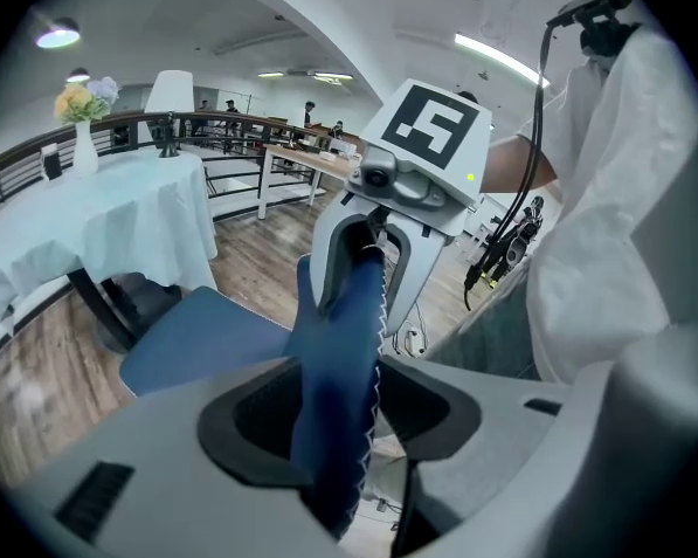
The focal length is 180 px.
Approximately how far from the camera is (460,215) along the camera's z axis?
11.9 cm

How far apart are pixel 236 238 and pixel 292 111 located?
121.5 centimetres

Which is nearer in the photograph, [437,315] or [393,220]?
[393,220]

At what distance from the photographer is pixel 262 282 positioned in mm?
1121

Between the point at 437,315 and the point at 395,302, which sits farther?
the point at 437,315

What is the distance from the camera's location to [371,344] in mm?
101

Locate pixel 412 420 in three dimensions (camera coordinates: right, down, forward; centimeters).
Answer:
(3.3, 7.2, 7.5)

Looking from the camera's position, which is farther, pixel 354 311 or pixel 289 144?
pixel 289 144

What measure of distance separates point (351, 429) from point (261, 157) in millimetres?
2157

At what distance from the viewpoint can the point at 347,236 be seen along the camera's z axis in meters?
0.157

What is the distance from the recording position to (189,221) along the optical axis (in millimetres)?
430

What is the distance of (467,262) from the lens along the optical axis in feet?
9.719

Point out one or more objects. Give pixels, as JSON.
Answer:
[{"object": "backrest", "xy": [343, 352]}]

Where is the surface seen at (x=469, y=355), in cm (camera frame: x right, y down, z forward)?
(26.5, 16.8, 33.4)

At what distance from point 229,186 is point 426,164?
3.294 meters

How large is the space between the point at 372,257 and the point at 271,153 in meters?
1.704

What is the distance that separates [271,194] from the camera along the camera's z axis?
205.7 centimetres

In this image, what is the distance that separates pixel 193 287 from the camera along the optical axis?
0.569m
